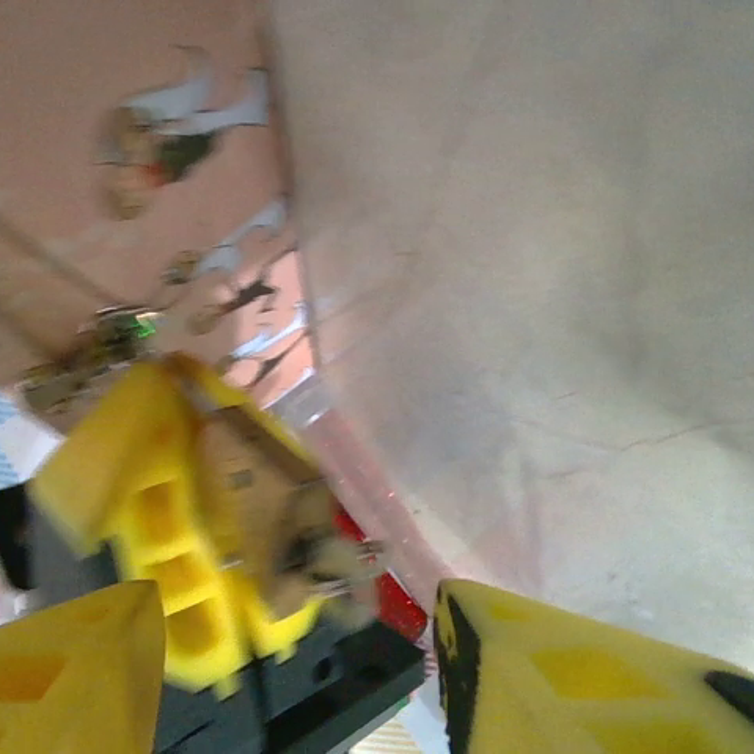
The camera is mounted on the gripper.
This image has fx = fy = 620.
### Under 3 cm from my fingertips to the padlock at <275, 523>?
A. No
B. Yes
B

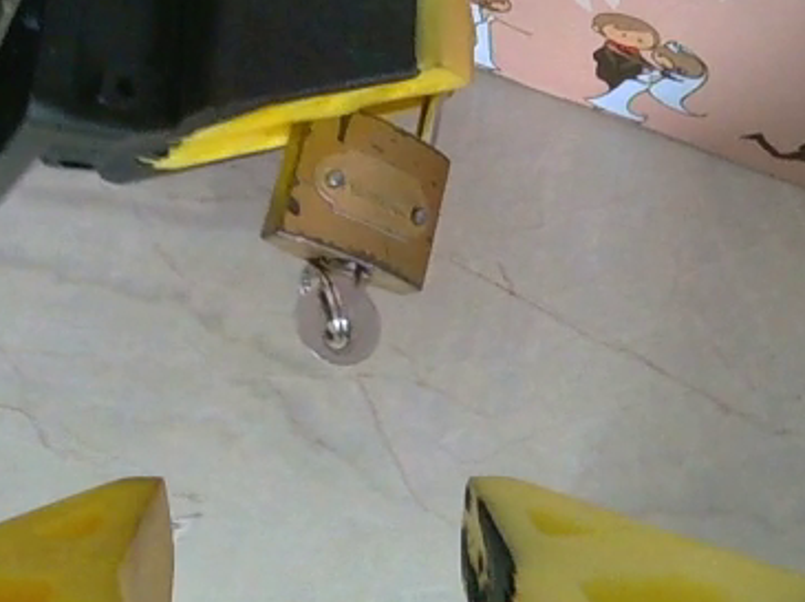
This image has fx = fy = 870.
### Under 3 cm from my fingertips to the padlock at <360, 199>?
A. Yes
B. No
B

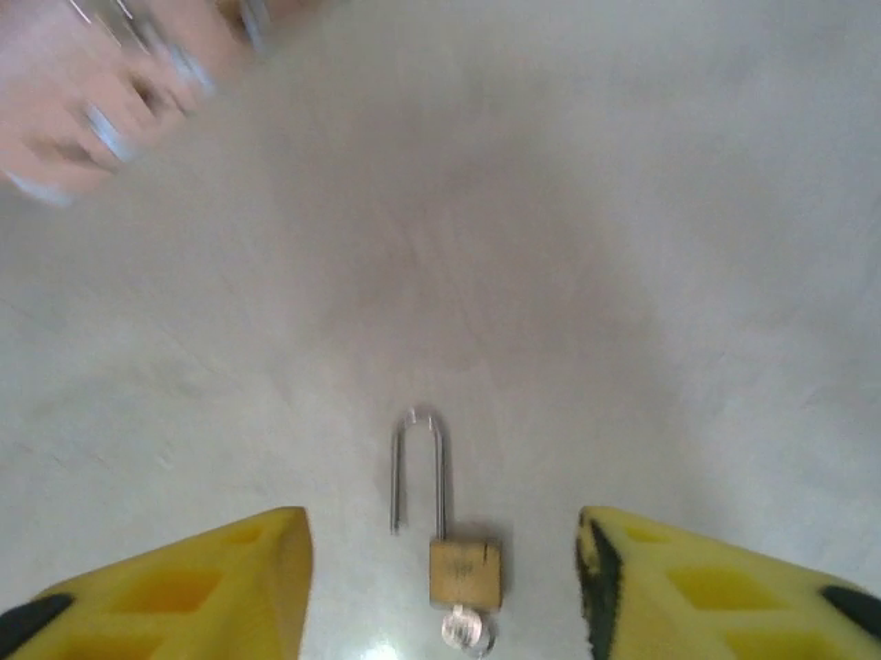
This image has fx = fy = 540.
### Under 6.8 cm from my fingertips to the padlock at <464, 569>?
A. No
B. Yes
A

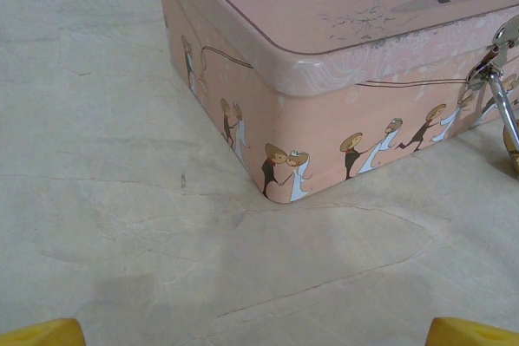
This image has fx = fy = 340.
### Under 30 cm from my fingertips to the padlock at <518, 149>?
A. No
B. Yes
B

